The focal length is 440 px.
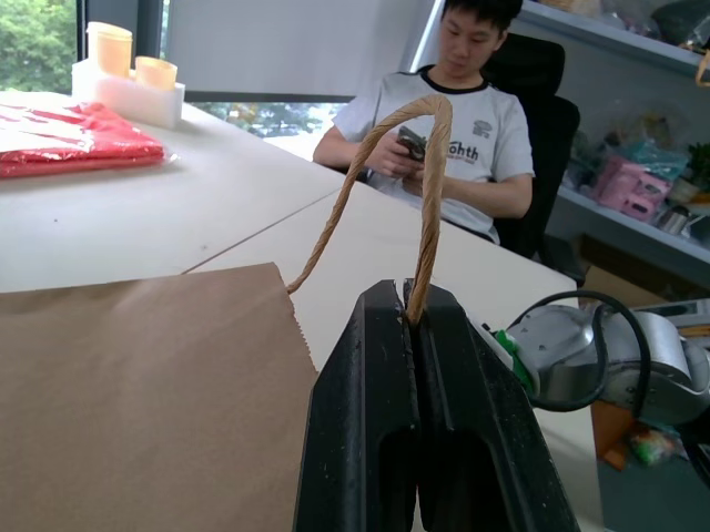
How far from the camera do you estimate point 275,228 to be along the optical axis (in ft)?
1.709

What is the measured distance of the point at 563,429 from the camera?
15.04 inches

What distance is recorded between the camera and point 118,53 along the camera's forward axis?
0.627 meters

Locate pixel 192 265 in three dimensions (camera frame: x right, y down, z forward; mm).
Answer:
(-154, -2, 412)

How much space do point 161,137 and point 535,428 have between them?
0.717 metres

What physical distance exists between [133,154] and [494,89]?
2.884ft

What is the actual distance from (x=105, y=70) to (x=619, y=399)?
743 millimetres

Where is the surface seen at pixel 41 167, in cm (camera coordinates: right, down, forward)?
(-33.5, -10.6, 46.0)

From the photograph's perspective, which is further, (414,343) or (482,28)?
(482,28)

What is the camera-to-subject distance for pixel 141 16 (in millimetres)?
887

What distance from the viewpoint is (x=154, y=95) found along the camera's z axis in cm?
65.4

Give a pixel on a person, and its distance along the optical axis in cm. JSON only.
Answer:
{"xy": [485, 149], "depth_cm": 107.9}

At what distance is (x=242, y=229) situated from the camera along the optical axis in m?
0.496

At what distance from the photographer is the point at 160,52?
90.9cm

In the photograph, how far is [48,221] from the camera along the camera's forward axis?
0.406 m

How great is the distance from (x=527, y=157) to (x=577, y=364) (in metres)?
0.902

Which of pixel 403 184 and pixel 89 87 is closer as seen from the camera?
pixel 89 87
